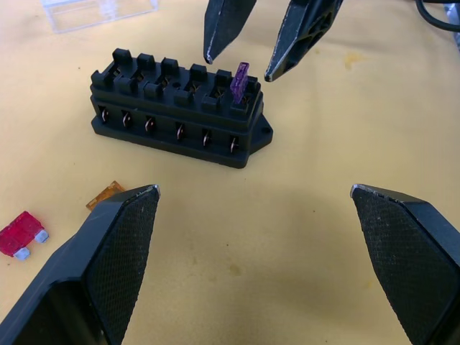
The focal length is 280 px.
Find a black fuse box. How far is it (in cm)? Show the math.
Location: (177, 108)
Edge pixels: (90, 88), (272, 128)
Apparent size = √((272 - 90)² + (128 - 88)²) = 186 px
True size ≈ 10.9 cm
Depth = focal length · true size / apparent size = 280 · 10.9 / 186 = 16.4 cm
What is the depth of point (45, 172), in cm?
15.5
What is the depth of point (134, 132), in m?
0.169
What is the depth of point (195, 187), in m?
0.157
